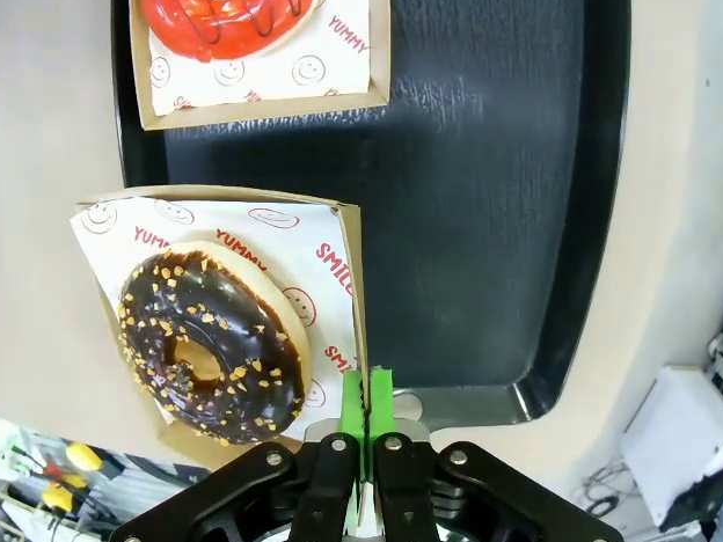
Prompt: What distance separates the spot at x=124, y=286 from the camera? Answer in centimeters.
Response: Depth: 14.8cm.

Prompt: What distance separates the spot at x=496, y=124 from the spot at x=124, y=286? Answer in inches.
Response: Roughly 8.2in in a straight line.

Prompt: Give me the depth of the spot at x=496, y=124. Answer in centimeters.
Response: 22.3cm from the camera.

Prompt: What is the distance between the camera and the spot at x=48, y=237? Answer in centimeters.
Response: Depth: 26.4cm.

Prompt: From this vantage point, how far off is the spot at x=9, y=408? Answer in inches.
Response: That's 14.2in.

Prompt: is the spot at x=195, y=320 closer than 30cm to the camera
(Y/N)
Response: Y

